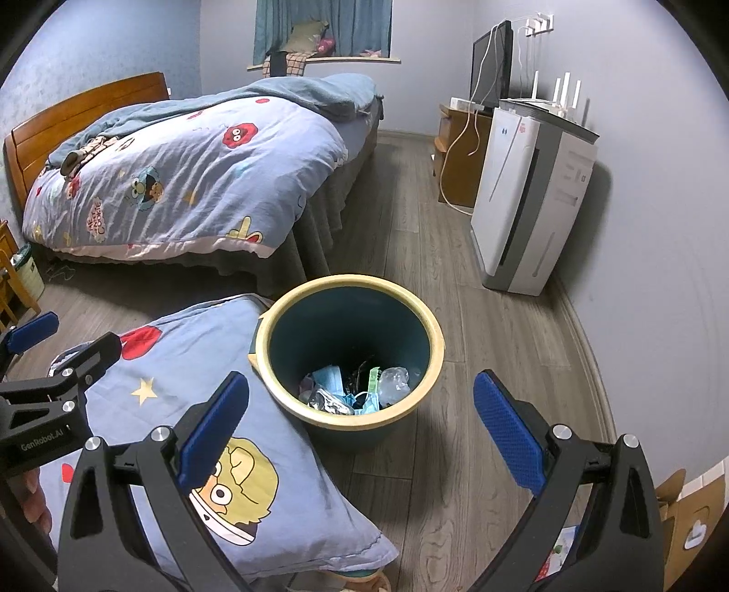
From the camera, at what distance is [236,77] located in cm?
217.4

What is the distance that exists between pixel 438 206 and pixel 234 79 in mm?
2843

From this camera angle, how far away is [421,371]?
412mm

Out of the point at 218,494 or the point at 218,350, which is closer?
the point at 218,494

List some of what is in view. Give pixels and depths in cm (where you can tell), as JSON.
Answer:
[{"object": "white air purifier", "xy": [524, 204], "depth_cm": 65.3}, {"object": "wooden TV cabinet", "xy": [460, 159], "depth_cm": 116.0}, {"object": "pillow", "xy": [182, 364], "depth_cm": 36.0}, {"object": "blue cartoon duvet", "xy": [182, 172], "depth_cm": 49.8}, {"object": "cardboard box", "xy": [687, 524]}, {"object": "small bin", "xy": [26, 268]}]

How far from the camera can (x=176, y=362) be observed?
36.1 centimetres

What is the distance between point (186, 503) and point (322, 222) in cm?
69.3

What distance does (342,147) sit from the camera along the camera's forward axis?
0.54 meters

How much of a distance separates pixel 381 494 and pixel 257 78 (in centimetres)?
348.1

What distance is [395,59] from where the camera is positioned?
2.00 m

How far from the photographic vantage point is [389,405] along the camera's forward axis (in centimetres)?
45.2

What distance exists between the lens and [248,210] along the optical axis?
15.96 inches

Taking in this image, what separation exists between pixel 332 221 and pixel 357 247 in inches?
9.65

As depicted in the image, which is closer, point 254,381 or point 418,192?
point 254,381

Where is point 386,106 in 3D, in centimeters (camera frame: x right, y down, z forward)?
(26.5, -197.4, 238.6)

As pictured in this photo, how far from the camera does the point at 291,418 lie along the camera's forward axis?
320 millimetres

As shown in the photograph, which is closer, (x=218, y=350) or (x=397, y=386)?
(x=218, y=350)

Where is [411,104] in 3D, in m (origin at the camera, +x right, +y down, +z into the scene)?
(0.518, -1.974, 2.327)
